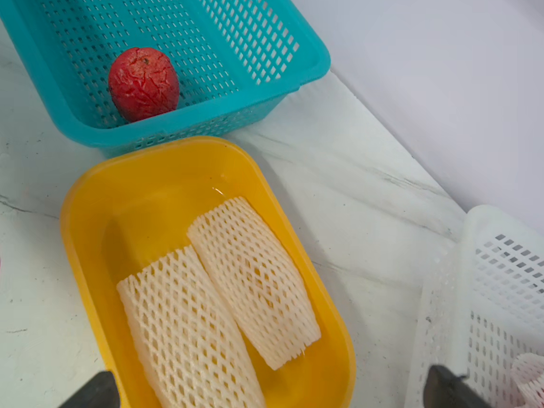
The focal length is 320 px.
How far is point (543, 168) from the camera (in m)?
0.39
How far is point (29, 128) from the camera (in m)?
0.31
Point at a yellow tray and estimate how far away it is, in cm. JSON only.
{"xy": [135, 202], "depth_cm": 30.9}
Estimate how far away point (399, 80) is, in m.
0.46
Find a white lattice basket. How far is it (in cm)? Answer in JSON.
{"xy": [513, 299], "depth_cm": 35.4}
